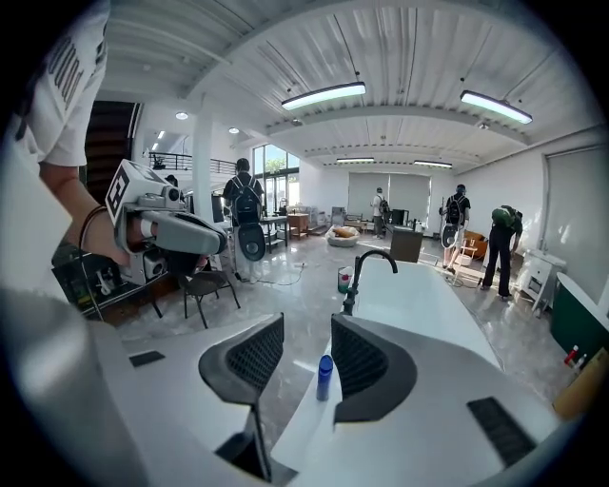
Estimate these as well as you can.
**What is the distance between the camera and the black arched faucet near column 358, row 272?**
Around 0.73 m.

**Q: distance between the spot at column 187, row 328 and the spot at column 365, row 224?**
Around 5.68 m.

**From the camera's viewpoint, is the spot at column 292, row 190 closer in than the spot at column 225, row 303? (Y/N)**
N.

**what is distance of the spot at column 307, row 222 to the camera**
Around 4.89 m.

